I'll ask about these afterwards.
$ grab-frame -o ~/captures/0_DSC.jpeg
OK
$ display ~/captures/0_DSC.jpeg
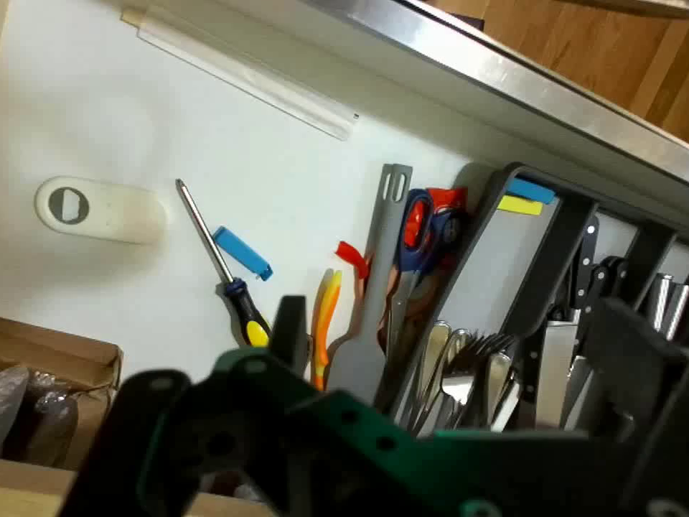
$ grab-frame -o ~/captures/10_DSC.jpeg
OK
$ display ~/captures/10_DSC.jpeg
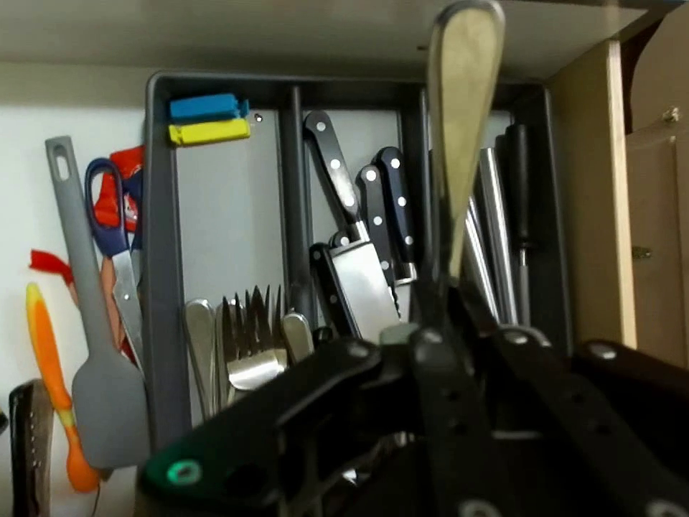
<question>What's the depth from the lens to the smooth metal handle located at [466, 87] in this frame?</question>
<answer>15 cm</answer>
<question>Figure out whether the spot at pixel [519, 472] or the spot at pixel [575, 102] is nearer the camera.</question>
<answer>the spot at pixel [519, 472]</answer>
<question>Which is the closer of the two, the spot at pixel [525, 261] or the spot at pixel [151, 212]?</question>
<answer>the spot at pixel [151, 212]</answer>
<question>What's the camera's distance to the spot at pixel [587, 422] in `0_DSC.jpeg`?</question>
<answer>63 cm</answer>
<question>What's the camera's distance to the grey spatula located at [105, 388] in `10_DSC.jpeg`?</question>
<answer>42 cm</answer>
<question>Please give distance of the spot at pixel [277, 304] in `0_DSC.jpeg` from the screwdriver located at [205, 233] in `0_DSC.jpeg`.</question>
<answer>10 cm</answer>
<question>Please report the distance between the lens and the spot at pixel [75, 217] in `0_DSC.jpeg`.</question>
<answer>44 cm</answer>
